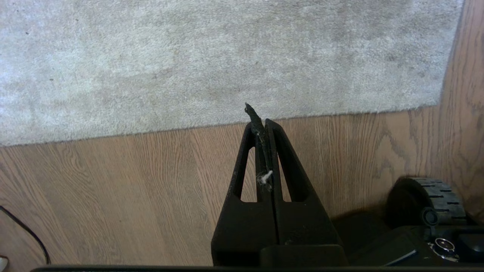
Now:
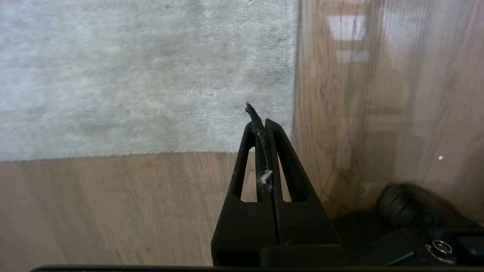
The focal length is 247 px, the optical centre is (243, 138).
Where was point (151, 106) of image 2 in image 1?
[291, 63]
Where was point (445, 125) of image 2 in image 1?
out of view
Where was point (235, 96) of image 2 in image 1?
[388, 47]
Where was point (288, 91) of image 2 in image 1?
[448, 38]
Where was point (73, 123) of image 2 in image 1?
[200, 87]
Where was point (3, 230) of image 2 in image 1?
[103, 213]
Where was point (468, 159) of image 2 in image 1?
out of view
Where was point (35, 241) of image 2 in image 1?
[135, 224]
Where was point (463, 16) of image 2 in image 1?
out of view
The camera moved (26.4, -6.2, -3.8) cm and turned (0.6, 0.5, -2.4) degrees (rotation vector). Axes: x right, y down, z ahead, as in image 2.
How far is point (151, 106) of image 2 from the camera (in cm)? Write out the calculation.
In image 1: (291, 63)
Lens distortion: small
Corrected for the turn = (291, 63) rotated by (-0.6, -0.5, 2.4) degrees = (292, 68)
Disparity in x = 292 - 151 = 141 px
Pixels from centre = 292 - 243 = 49 px
Depth = (focal length × move right - pixels from centre × move ahead) / disparity = (247 × 26.4 - 49 × (-3.8)) / 141 = (6520.8 - (-186.2)) / 141 = 6707 / 141 = 47.6 cm
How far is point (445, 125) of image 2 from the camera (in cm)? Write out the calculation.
In image 1: out of view, so can't triangulate
Depth by eye ≈ 47.1 cm
